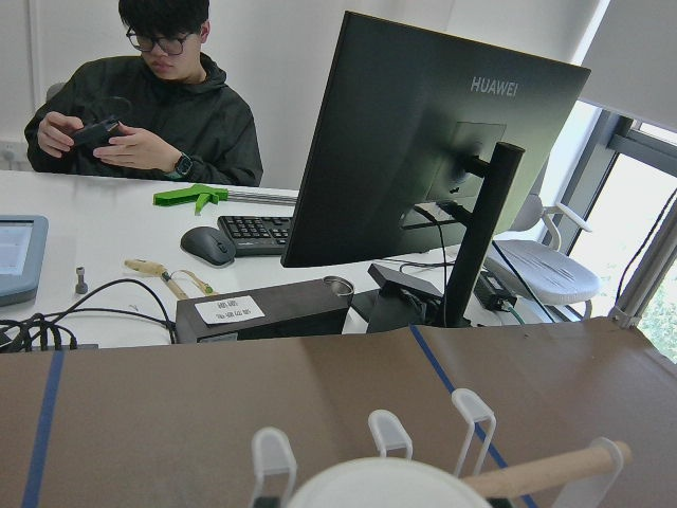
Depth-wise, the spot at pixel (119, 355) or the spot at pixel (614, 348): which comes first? the spot at pixel (119, 355)
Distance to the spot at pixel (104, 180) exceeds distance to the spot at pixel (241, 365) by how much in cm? about 54cm
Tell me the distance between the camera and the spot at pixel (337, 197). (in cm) about 61cm
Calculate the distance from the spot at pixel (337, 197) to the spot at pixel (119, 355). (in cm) about 30cm
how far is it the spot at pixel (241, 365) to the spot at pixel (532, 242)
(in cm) about 188cm
